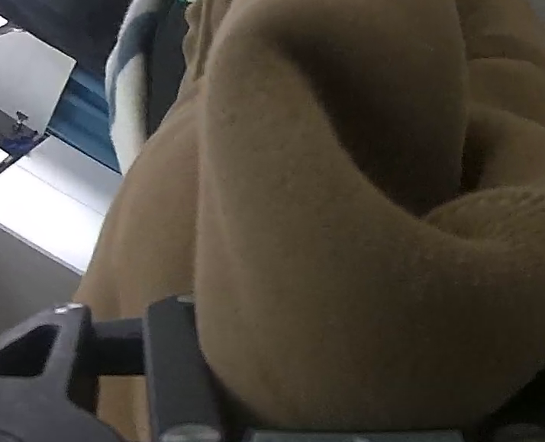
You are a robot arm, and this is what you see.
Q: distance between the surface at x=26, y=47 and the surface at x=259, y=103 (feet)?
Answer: 8.3 ft
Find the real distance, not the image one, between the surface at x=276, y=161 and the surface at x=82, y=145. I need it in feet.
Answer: 8.4 ft
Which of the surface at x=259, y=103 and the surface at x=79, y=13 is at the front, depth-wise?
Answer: The surface at x=259, y=103
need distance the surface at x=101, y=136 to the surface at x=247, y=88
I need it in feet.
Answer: 8.4 ft
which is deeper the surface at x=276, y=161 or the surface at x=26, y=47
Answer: The surface at x=26, y=47
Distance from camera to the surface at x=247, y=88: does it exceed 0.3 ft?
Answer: No
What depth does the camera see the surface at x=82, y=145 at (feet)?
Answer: 8.1 ft
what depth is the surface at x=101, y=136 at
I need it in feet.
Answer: 8.1 ft
